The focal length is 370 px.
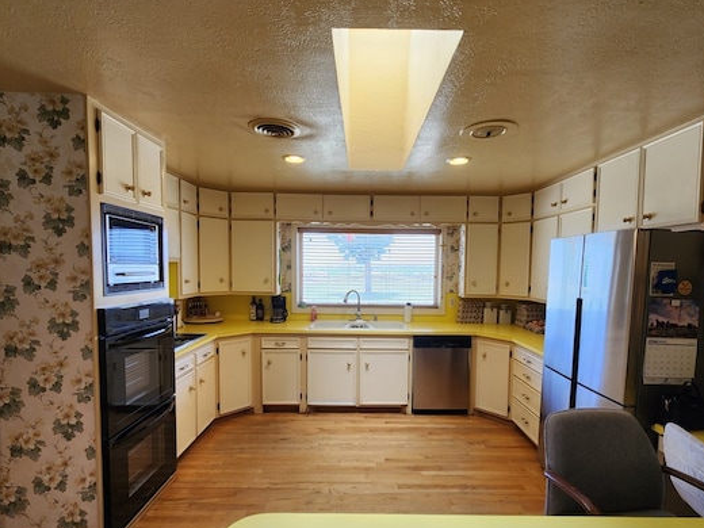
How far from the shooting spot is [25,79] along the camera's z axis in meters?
1.66

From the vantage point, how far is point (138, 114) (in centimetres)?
200

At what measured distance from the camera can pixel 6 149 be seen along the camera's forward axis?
1788 millimetres

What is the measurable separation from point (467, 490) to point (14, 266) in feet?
9.32

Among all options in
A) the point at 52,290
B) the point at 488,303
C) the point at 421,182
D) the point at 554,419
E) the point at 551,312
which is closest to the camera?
the point at 554,419

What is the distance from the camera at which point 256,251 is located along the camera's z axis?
150 inches

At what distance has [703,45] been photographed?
4.34ft

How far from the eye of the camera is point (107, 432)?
5.99 ft

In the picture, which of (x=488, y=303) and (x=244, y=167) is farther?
(x=488, y=303)

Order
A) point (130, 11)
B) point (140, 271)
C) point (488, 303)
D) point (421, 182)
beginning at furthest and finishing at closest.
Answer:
1. point (488, 303)
2. point (421, 182)
3. point (140, 271)
4. point (130, 11)

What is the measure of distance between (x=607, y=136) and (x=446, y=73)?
4.27 ft

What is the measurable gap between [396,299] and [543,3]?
3.34 meters

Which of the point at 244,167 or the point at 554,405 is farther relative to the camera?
the point at 244,167

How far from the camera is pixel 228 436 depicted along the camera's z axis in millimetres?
3128

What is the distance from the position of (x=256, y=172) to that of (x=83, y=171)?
143cm

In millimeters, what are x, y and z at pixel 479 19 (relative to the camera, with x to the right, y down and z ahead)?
(397, -750, 1202)

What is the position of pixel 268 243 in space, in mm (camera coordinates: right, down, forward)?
(-838, -199, 3804)

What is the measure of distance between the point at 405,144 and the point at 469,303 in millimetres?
2139

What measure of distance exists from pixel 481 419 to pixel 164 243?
3.16 m

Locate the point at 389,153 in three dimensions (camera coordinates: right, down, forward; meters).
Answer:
(0.28, -0.81, 2.85)

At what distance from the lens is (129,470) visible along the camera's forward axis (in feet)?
6.51

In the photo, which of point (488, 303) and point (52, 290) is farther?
point (488, 303)

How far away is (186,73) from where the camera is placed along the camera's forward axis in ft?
5.13
